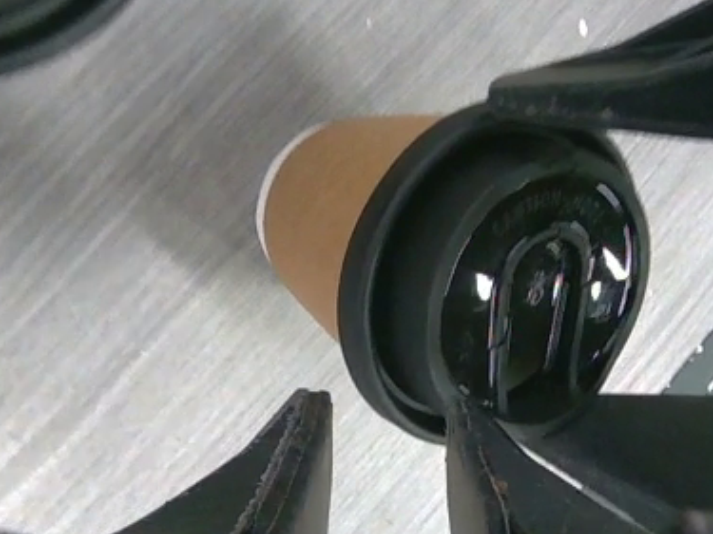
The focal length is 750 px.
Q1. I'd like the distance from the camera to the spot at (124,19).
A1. 21.5 cm

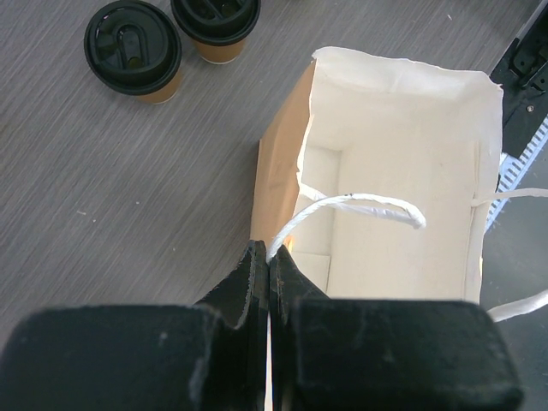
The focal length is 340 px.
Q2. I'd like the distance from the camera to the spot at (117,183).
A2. 41.1 cm

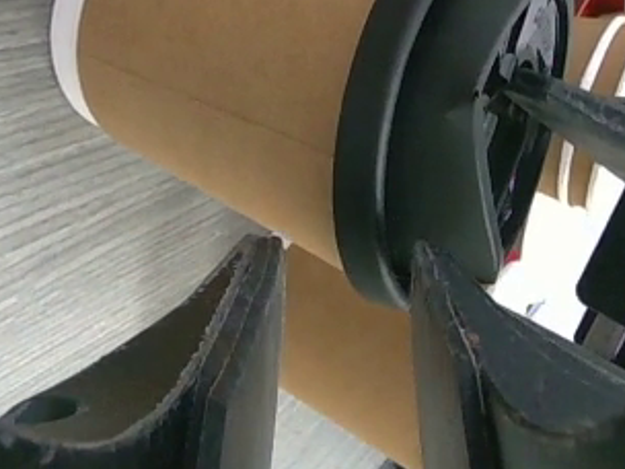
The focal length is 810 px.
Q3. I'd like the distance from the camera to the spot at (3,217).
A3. 19.9 cm

